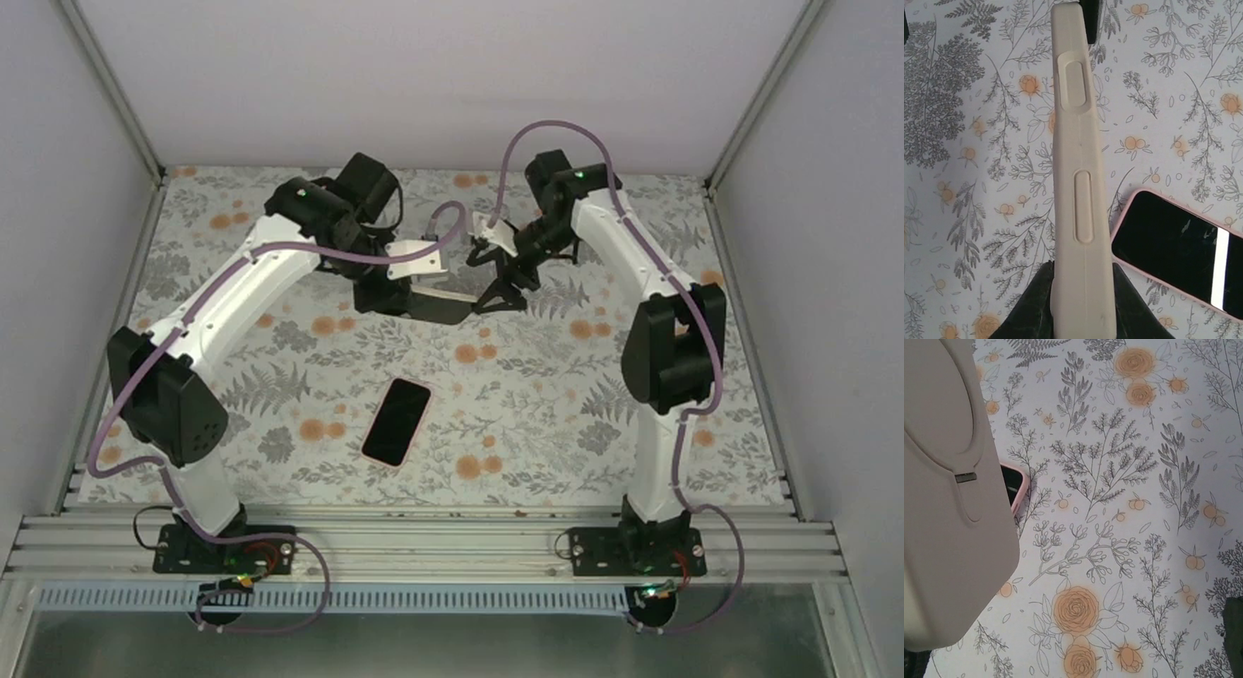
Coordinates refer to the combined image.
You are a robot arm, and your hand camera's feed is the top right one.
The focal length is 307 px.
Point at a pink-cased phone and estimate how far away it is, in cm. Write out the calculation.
Position in the image: (1194, 255)
Edge pixels: (1176, 289), (1209, 221)
Size in the image = sqrt((1209 - 1176)^2 + (289 - 221)^2) = 76 px
True size ≈ 7.1 cm
Distance from the camera = focal length * true size / size in the image = 307 * 7.1 / 76 = 28.7 cm
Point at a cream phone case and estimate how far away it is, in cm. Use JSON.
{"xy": [1078, 162], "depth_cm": 7.6}
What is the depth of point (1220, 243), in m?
0.284
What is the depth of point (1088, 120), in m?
0.082
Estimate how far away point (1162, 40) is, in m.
0.308
